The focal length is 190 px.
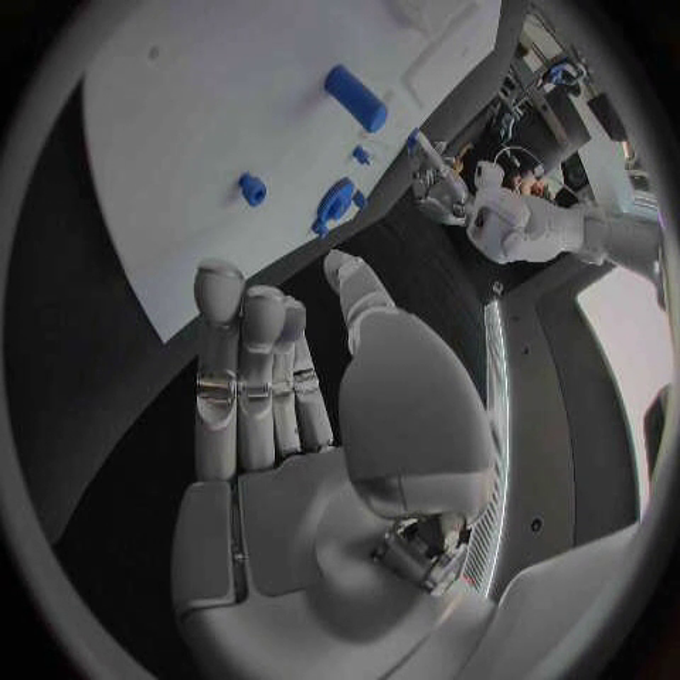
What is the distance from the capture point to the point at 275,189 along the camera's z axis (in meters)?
0.136

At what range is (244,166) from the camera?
0.297ft

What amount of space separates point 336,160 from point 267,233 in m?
0.097

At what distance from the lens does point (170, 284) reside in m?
0.106

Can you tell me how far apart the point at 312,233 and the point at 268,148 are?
0.676ft

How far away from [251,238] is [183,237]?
0.082 meters

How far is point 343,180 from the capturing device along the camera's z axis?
0.713 ft

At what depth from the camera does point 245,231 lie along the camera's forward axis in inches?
5.83

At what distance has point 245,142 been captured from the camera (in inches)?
3.02

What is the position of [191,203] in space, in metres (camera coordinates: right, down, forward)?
(-0.079, -0.060, 0.078)

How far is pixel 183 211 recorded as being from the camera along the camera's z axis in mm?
76

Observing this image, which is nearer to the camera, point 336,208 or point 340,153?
point 340,153

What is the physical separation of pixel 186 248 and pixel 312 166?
4.79 inches

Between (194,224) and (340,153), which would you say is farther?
(340,153)

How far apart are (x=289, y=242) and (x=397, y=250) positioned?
1.613 metres

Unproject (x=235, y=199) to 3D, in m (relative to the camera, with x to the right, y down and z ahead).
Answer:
(-0.068, -0.076, 0.107)

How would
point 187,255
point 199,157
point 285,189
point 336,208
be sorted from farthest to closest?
point 336,208 → point 285,189 → point 187,255 → point 199,157

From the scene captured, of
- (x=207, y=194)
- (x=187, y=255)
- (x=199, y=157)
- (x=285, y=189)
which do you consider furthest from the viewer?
(x=285, y=189)

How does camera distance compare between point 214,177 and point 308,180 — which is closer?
point 214,177

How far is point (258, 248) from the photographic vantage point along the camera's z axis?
19.3 centimetres

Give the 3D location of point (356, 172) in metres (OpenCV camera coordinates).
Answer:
(0.028, -0.187, 0.231)

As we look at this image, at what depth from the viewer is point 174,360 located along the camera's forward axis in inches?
8.31

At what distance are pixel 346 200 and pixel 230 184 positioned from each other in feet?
0.591
